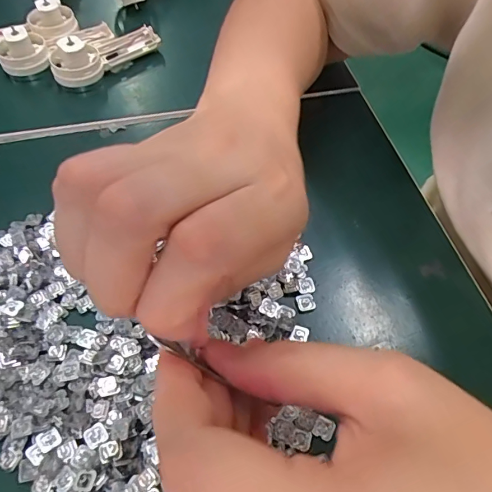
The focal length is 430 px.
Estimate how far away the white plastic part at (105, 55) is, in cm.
36.2
